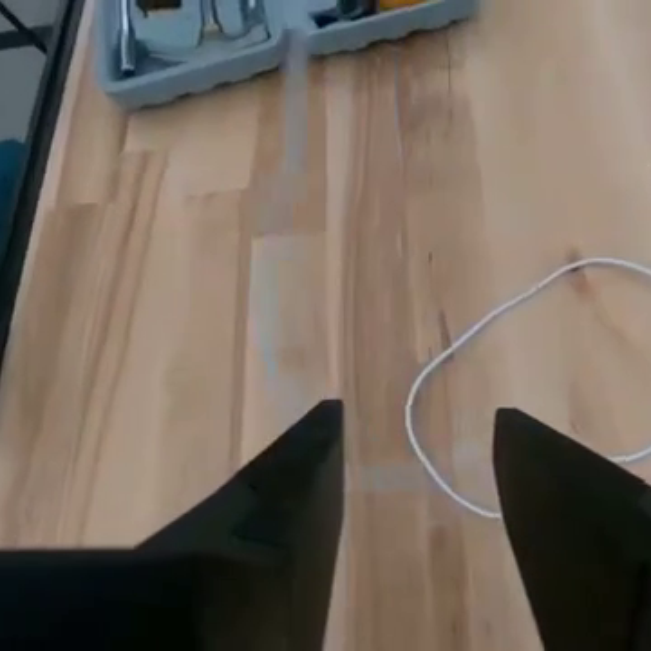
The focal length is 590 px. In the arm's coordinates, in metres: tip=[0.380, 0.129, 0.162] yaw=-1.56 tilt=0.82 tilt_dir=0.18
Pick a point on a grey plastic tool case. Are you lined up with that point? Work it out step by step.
Grey plastic tool case: at (161, 82)
Spot straight below the gripper: (457, 532)
Error right in the picture ≈ -0.160 m
Error up in the picture ≈ 0.257 m
Picture right, in the arm's axes = (cos(yaw), sin(yaw)) = (cos(-1.56), sin(-1.56)) = (0.011, -1.000)
Picture up, in the arm's axes = (-sin(yaw), cos(yaw)) = (1.000, 0.011)
Move = error right × picture right + error up × picture up = -0.160 × (0.011, -1.000) + 0.257 × (1.000, 0.011) = (0.255, 0.163) m
Goal = tip + move = (0.380, 0.129) + (0.255, 0.163) = (0.635, 0.292) m
Distance to move = √(0.255² + 0.163²) = 0.303 m
Lined up (within 0.02 m)? 0.303 ≥ 0.02, so no
